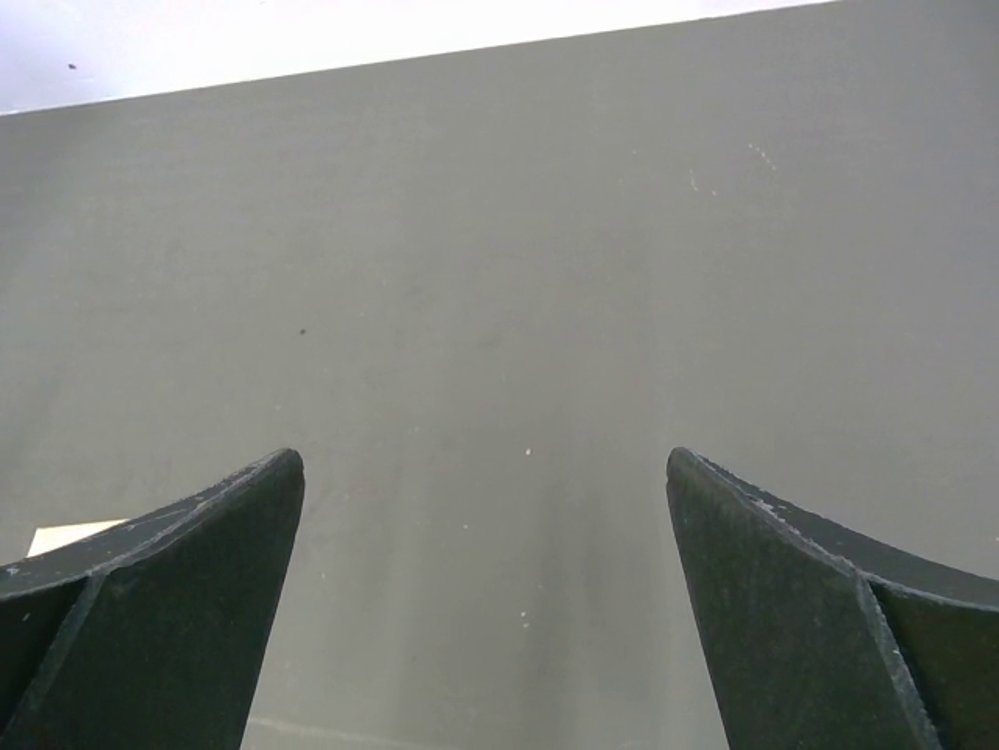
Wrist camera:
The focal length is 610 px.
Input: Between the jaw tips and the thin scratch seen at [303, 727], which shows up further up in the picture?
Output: The jaw tips
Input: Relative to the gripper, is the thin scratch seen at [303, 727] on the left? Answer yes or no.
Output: Yes
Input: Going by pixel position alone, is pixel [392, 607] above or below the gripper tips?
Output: Below
